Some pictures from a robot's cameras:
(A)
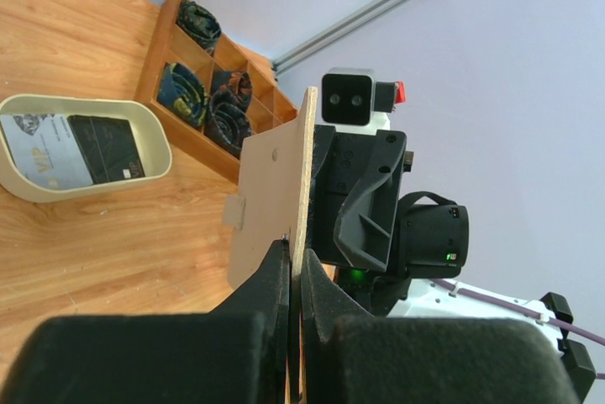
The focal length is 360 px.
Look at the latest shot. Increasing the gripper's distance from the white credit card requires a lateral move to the right.
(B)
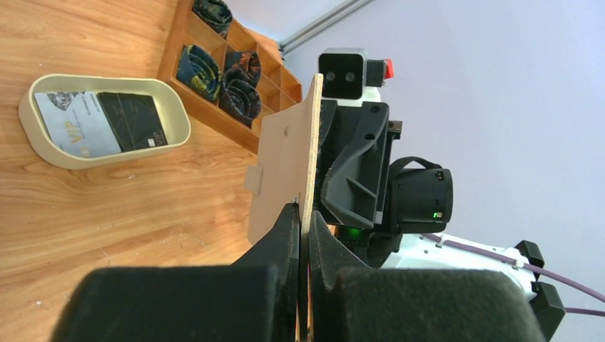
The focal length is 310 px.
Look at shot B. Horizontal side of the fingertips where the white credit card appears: left
